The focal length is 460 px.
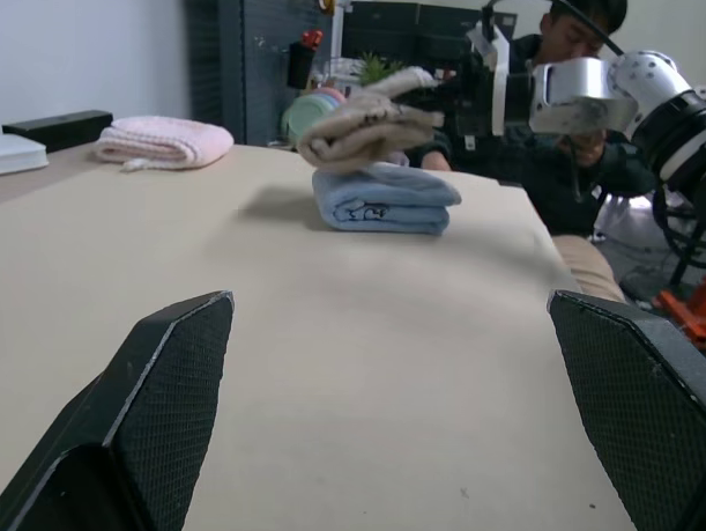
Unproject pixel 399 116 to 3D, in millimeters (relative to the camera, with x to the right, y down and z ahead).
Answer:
(45, -147, 447)

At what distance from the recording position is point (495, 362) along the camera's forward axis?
300 mm

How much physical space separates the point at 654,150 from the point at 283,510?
39.0 centimetres

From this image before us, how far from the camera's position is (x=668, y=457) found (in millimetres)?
64

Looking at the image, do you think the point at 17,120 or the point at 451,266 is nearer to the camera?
the point at 451,266

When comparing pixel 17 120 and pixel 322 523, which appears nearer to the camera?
pixel 322 523

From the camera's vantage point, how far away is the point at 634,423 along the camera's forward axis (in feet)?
0.24

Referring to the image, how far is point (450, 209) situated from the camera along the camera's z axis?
575 millimetres

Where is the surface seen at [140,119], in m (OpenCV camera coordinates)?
(-0.326, -0.224, 0.688)

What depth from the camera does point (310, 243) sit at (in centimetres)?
44.7

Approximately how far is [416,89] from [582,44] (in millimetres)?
720

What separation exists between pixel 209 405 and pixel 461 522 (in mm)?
156

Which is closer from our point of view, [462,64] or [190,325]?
[190,325]

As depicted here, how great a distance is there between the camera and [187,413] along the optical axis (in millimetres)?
76

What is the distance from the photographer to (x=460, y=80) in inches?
17.02

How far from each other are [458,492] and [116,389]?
18.9cm

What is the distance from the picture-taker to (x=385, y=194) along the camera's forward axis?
0.48 meters
